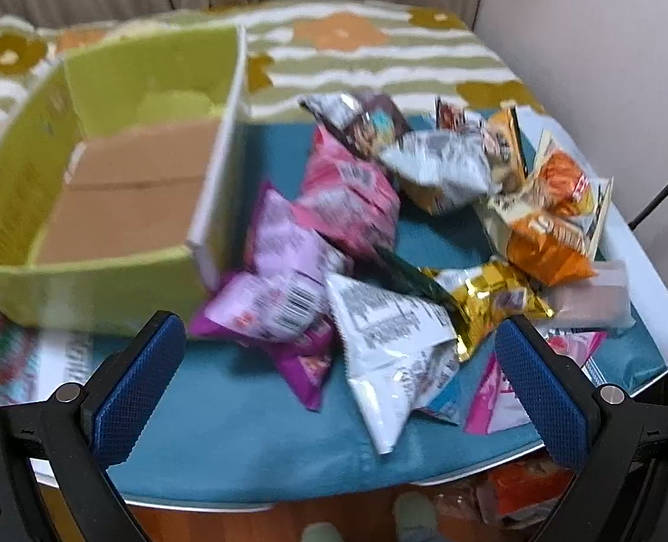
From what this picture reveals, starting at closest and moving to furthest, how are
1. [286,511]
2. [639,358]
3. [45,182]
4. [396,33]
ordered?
1. [639,358]
2. [45,182]
3. [286,511]
4. [396,33]

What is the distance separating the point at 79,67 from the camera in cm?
33.1

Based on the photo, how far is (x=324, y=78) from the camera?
2.629 feet

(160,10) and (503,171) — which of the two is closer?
(503,171)

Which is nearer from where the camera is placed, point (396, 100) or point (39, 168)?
point (39, 168)

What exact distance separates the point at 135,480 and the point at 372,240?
0.27 m

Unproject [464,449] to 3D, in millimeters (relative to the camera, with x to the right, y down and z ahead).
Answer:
(99, 143, 251)

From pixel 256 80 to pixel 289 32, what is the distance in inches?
11.73

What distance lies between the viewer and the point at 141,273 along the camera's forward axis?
0.659 feet

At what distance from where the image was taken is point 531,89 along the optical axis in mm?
1020

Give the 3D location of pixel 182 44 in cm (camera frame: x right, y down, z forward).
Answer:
(-18.9, -26.8, 35.7)

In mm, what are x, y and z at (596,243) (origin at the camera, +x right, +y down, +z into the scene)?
(276, -18, 316)

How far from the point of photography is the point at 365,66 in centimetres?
84.7

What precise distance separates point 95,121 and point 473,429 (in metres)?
0.55

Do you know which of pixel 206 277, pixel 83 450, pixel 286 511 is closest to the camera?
pixel 83 450

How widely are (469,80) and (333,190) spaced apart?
812mm

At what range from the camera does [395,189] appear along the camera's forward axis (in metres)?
0.33

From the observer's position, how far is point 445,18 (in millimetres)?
1115

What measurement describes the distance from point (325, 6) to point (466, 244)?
1135 millimetres

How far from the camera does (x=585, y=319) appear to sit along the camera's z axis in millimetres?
280

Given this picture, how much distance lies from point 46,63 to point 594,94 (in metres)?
1.67

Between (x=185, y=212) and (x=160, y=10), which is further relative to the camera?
(x=160, y=10)

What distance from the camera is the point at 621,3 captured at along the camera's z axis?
0.53 m
